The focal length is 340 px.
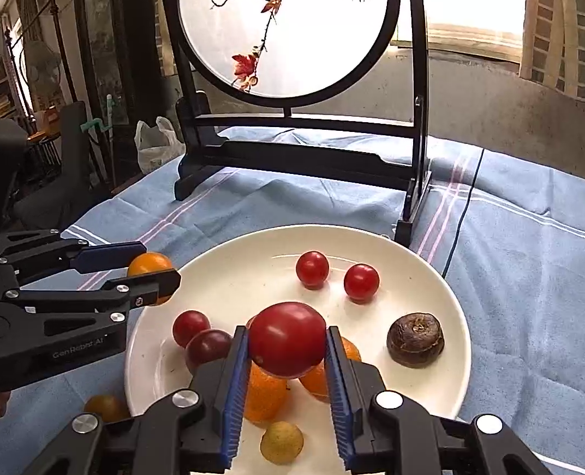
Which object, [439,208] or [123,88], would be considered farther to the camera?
[123,88]

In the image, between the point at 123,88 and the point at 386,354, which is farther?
the point at 123,88

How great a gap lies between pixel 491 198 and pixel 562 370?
263mm

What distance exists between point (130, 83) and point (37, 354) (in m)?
1.558

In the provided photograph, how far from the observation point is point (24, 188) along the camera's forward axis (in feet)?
9.103

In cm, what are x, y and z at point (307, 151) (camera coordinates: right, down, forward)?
(2.0, -11.2, 43.1)

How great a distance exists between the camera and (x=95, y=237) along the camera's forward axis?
42.4 cm

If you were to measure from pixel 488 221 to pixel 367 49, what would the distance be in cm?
24.3

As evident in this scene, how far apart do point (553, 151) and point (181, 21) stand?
0.997 meters

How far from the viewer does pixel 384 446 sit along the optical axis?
0.210 ft

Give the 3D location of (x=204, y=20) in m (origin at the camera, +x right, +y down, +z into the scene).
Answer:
(-0.115, -0.288, 0.367)

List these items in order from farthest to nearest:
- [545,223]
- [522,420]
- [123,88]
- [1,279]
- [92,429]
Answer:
[123,88], [545,223], [522,420], [1,279], [92,429]

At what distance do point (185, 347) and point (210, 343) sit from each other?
0.140ft

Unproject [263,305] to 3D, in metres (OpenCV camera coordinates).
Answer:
(-0.026, 0.060, 0.290)

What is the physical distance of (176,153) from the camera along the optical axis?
1.190m

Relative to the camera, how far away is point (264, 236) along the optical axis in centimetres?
33.0

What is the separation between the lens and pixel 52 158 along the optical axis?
2767 millimetres

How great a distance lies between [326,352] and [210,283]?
214 mm

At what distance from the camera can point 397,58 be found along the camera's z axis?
0.900 metres

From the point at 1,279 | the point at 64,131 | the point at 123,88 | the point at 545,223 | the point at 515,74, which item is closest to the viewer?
the point at 1,279

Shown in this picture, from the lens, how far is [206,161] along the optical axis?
1.720 feet

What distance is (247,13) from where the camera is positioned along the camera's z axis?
1.128 feet

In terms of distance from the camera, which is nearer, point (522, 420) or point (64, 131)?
point (522, 420)
